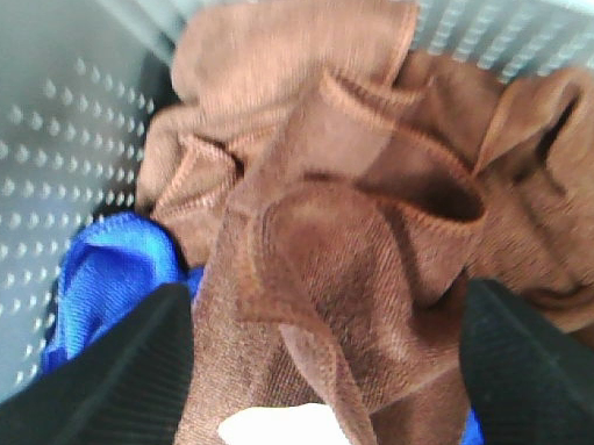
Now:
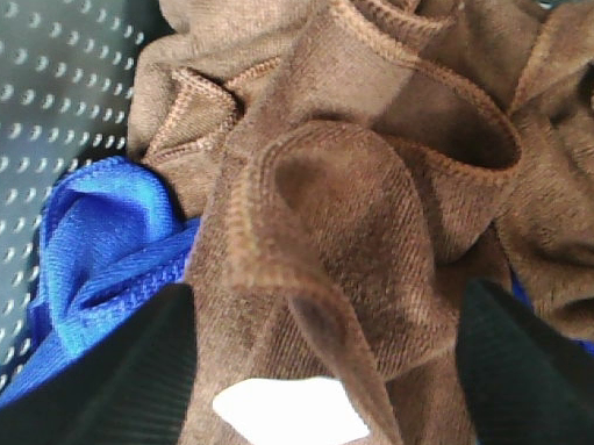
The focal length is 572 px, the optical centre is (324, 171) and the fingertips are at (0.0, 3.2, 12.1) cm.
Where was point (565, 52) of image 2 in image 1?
[519, 122]
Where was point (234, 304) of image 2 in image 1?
[234, 346]
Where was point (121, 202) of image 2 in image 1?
[131, 255]
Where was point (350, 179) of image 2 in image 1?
[337, 232]
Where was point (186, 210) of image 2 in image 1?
[189, 262]
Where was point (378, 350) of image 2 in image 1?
[363, 385]
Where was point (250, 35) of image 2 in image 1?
[250, 108]
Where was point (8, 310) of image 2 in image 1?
[27, 355]
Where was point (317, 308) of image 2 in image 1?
[310, 340]
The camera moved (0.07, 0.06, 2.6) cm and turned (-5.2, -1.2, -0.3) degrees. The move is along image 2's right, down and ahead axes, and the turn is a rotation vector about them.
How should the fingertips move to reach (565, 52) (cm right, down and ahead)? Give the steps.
In image 1: (519, 122)
Lens distortion: small
With the camera's turn undone = (519, 122) rotated by (5.2, 1.2, 0.3) degrees = (535, 70)
Disparity in x = 535 - 565 = -30 px
Pixels from centre = 535 - 324 = 211 px
Depth = (focal length * move right - pixels from centre * move ahead) / disparity = (572 * 0.07 - 211 * 2.6) / (-30) = (40.04 - 548.6) / (-30) = -508.56 / (-30) = 17.0 cm
Right of the camera = (x - centre x) * depth / focal length = (565 - 324) * 17.0 / 572 = 7.2 cm
Down from the camera = (y - centre y) * depth / focal length = (52 - 171) * 17.0 / 572 = -3.5 cm
From the fingertips = (right, down, depth) - fingertips = (7.2, -3.5, 17.0) - (0.0, 3.2, 12.1) = (7.2, -6.7, 4.9) cm
Would the fingertips close on that exact spot? no
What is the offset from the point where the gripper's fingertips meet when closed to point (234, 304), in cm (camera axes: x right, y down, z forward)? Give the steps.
In image 1: (234, 346)
Lens distortion: small, but the shift is too small to rely on once the turn is undone
Depth by eye ~ 16.7 cm
Right of the camera = (x - centre x) * depth / focal length = (234 - 324) * 16.7 / 572 = -2.6 cm
Down from the camera = (y - centre y) * depth / focal length = (304 - 171) * 16.7 / 572 = 3.9 cm
From the fingertips = (right, down, depth) - fingertips = (-2.6, 3.9, 16.7) - (0.0, 3.2, 12.1) = (-2.6, 0.7, 4.6) cm
Would the fingertips close on that exact spot? no
